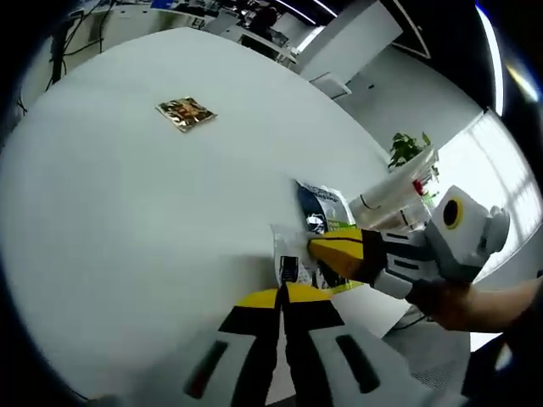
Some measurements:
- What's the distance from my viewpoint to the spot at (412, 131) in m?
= 1.91
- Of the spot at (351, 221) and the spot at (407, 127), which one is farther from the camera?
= spot at (407, 127)
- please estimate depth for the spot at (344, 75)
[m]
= 2.21
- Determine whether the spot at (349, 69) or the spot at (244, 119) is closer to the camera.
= spot at (244, 119)
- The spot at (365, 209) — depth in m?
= 0.28
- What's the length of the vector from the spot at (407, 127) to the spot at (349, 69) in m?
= 1.31
